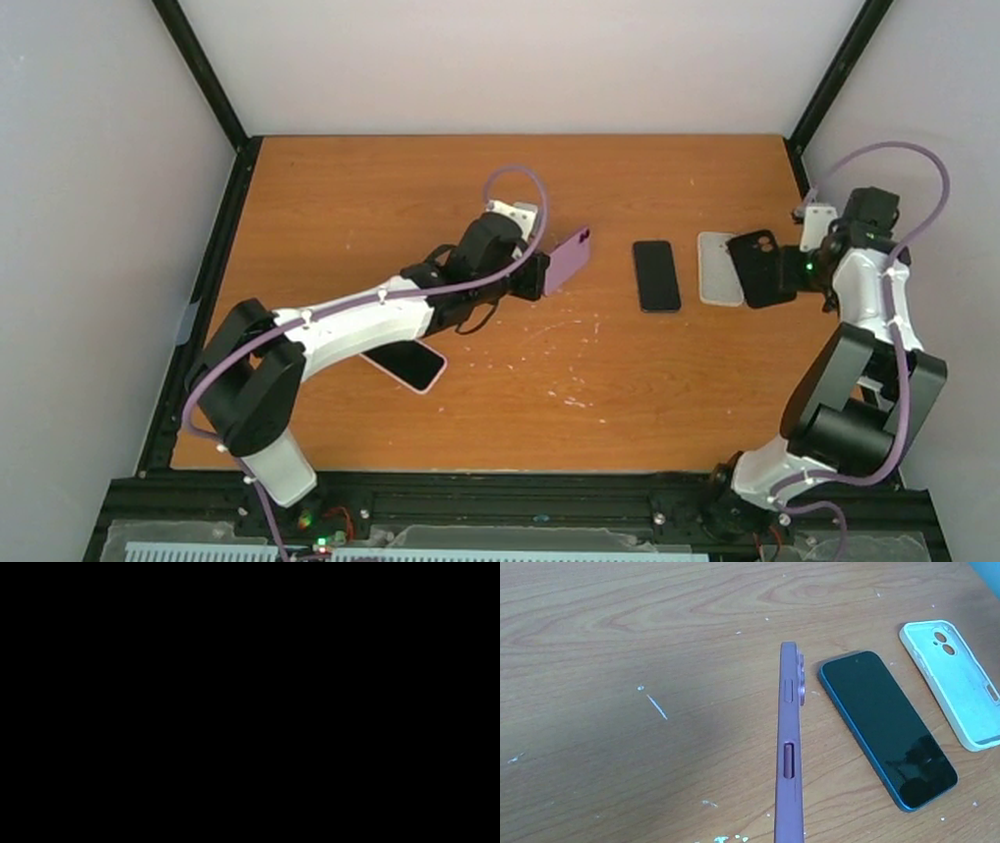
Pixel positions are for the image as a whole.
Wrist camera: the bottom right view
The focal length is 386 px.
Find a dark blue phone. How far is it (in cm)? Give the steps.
Pixel: (889, 730)
Opposite edges: (843, 657), (932, 798)
Size in the image = sqrt((932 - 843)^2 + (798 - 657)^2) = 167 px
Actual size: about 14.7 cm
Depth = focal length * actual size / size in the image = 386 * 14.7 / 167 = 34.0 cm
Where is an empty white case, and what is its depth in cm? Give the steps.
Pixel: (958, 684)
Opposite edges: (923, 621), (995, 745)
Size in the image = sqrt((995 - 923)^2 + (745 - 621)^2) = 143 px
Actual size: about 15.5 cm
Depth = focal length * actual size / size in the image = 386 * 15.5 / 143 = 41.8 cm
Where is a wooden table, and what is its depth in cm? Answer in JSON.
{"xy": [619, 627], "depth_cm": 29.6}
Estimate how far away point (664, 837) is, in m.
0.238
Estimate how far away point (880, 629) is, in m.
0.402
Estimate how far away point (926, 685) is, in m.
0.386
